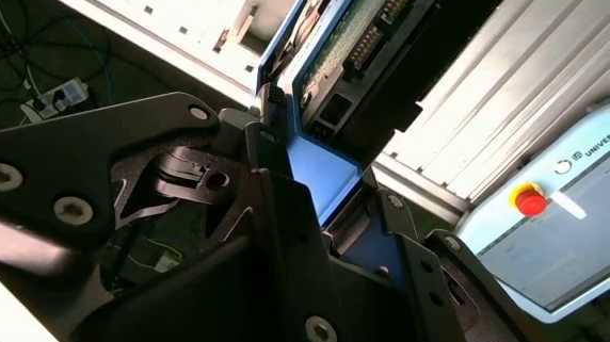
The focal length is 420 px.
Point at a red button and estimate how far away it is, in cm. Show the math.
Position in the image: (530, 201)
Edge pixels: (521, 193), (541, 212)
Size in the image = √((541 - 521)² + (212 - 193)²) = 28 px
Physical size ≈ 3.1 cm
Depth = focal length · physical size / size in the image = 420 · 3.1 / 28 = 46.5 cm
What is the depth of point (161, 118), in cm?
10.2
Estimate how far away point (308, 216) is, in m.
0.092
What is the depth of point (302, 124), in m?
0.139
